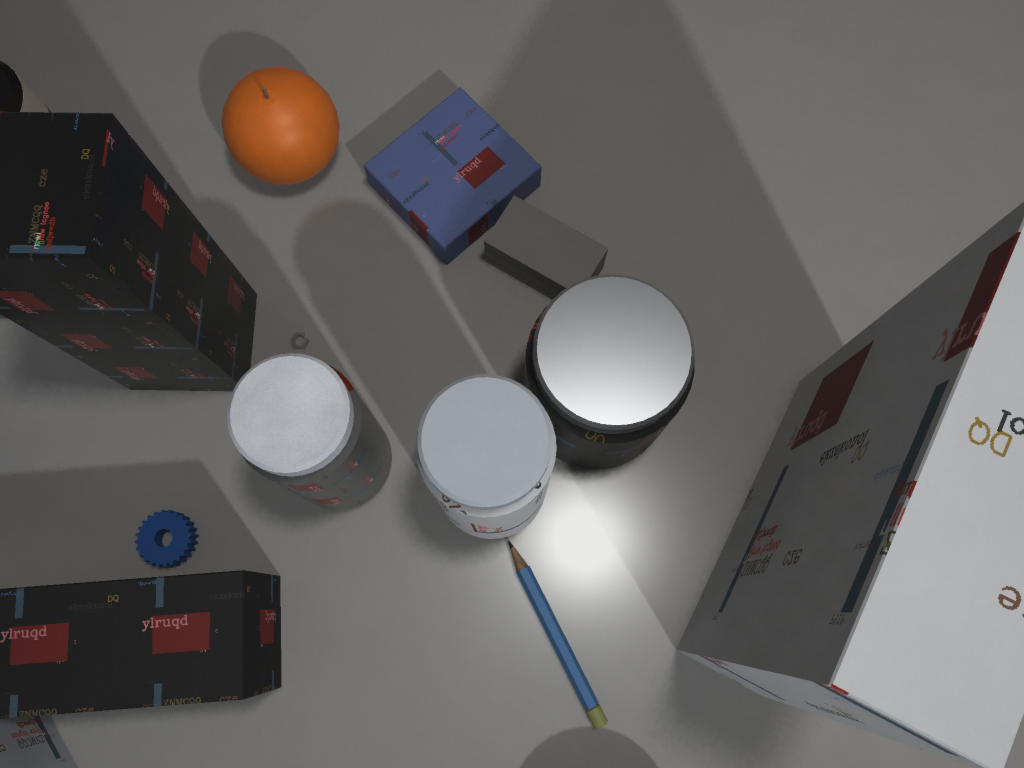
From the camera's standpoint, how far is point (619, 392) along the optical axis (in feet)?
1.476

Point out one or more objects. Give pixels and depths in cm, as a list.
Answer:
- box (115, 259): 37.5 cm

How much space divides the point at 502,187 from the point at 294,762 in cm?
36.4

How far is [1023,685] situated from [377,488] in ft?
1.160

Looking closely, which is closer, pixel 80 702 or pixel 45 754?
pixel 80 702

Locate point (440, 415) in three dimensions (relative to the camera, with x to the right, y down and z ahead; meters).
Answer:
(-0.032, 0.014, 0.407)

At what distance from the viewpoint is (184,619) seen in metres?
0.457

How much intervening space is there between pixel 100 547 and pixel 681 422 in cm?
36.2

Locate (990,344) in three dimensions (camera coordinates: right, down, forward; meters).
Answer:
(0.159, -0.013, 0.299)

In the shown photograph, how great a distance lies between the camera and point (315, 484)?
0.441 meters

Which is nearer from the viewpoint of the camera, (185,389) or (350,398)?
(350,398)

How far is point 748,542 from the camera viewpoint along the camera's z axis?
1.578 feet

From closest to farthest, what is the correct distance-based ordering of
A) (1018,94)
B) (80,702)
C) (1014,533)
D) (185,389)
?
1. (1014,533)
2. (80,702)
3. (185,389)
4. (1018,94)

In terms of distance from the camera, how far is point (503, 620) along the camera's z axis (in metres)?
0.532

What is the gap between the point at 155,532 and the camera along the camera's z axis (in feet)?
1.746

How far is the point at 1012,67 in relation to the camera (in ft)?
2.045

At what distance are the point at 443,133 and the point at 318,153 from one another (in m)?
0.081

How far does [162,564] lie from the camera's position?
0.528 metres
